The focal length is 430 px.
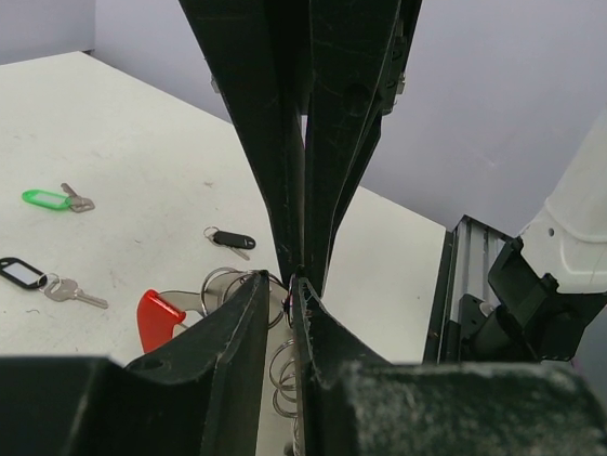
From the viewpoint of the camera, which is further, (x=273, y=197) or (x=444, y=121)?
(x=444, y=121)

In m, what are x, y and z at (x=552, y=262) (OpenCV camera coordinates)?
(0.201, 0.028, 0.345)

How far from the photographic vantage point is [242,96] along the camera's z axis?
0.400 ft

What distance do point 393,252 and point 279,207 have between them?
44.5 cm

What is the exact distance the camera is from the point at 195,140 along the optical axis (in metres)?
0.630

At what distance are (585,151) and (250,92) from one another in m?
0.297

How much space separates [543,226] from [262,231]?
0.295 m

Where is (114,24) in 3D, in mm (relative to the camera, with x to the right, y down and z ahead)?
(-342, -367, 759)

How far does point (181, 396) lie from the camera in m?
0.045

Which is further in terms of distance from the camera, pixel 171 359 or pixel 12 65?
pixel 12 65

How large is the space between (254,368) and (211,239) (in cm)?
36.9

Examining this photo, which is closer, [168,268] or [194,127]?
[168,268]

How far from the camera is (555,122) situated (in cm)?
59.8

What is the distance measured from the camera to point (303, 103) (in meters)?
0.139

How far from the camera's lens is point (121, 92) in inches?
26.60

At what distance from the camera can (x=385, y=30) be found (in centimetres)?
10.3

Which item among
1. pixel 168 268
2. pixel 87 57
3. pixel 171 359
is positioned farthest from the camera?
pixel 87 57

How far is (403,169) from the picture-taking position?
2.311 ft

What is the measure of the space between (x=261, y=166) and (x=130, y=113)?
57.5cm

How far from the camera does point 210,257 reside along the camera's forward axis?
44.9 cm

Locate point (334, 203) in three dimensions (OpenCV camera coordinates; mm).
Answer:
(10, -8, 138)

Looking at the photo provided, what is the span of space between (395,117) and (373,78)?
1.925 feet

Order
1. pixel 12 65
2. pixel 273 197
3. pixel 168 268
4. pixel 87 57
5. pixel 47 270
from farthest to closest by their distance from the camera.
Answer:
pixel 87 57 → pixel 12 65 → pixel 168 268 → pixel 47 270 → pixel 273 197
